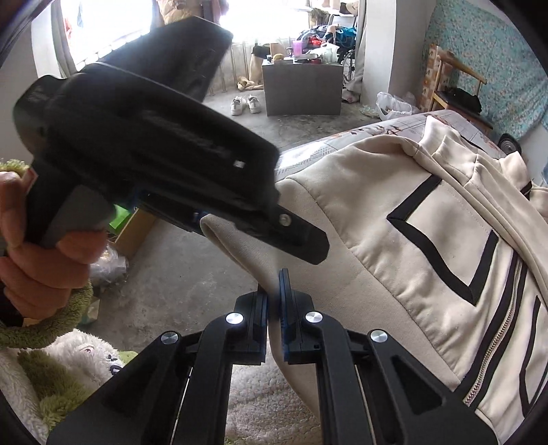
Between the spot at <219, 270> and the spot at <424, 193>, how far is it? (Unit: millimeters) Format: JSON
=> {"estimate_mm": 648}
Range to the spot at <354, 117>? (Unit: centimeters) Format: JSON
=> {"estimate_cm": 134.9}
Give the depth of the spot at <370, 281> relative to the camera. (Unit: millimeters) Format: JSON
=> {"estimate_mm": 130}
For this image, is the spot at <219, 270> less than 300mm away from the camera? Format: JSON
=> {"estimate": false}
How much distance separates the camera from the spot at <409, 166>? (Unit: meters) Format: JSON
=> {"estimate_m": 0.212}
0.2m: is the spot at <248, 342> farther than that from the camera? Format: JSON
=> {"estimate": false}
